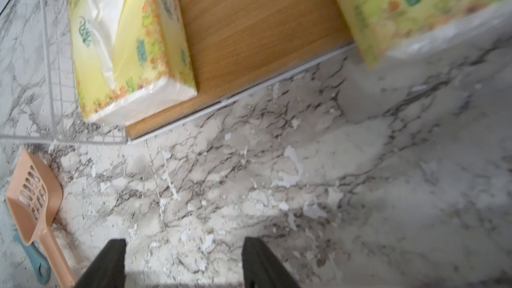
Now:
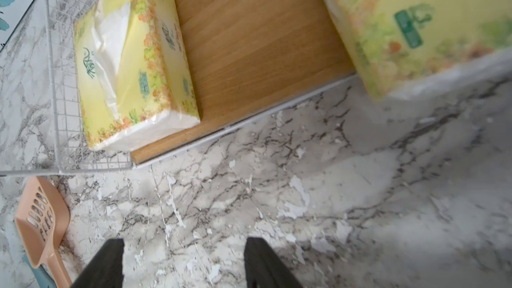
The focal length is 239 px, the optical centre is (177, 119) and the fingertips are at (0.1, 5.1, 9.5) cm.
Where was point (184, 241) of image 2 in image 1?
[178, 213]
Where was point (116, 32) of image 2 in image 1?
out of view
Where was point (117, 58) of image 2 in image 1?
[114, 26]
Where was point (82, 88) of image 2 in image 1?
[77, 59]
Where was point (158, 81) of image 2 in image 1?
[156, 48]
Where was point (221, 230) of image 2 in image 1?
[215, 201]
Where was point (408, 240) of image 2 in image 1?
[396, 204]
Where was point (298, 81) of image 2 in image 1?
[295, 51]
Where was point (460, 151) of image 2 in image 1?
[449, 117]
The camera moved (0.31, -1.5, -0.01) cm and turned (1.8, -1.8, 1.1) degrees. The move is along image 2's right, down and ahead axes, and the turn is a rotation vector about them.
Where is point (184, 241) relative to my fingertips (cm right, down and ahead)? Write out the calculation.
In image 1: (178, 213)
Lens distortion: small, but non-square pixels can throw off triangulation
Depth by eye ≈ 20.7 cm
Right of the camera ≈ 0.6 cm
Down from the camera ≈ 9.9 cm
From the fingertips = (right, down, depth) - fingertips = (0.6, 9.9, 20.7) - (0.1, 5.1, 9.5) = (0.5, 4.8, 11.2) cm
Would closing now pinch that exact spot? no
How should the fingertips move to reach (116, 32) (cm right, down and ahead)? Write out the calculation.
In image 1: out of view, so can't triangulate
Depth by eye ≈ 18.2 cm
Right of the camera ≈ -4.7 cm
Down from the camera ≈ -6.2 cm
From the fingertips = (right, down, depth) - fingertips = (-4.7, -6.2, 18.2) - (0.1, 5.1, 9.5) = (-4.8, -11.3, 8.7) cm
Would closing now pinch that exact spot? no
